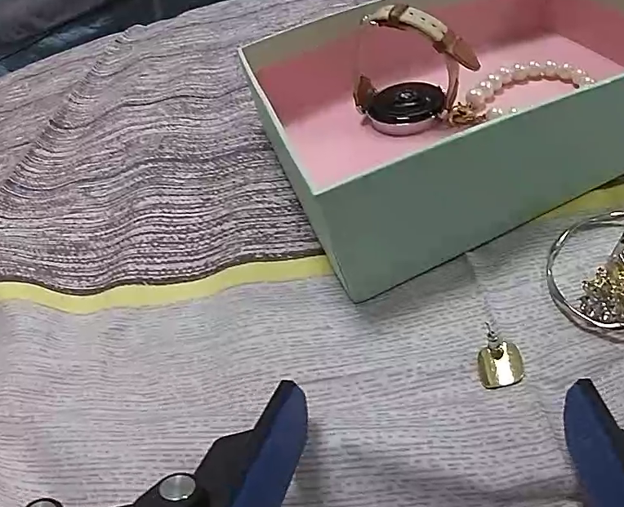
- What is the distance between the camera and the point at 340,20 (metres)?
= 0.249
- How do the point at 512,228 and the point at 116,237 compare, which is closer to the camera?
= point at 512,228
- What's the range from the camera to the point at 246,291 (metres)?
= 0.185
- I'd like the distance from the camera to the point at 565,291. Answer in metres.
= 0.148
- Please tell me the depth of the point at 167,206 as seen from the camera. Answer in metres.
= 0.232
- How much distance separates the camera from the point at 66,271 (metres)?
= 0.213
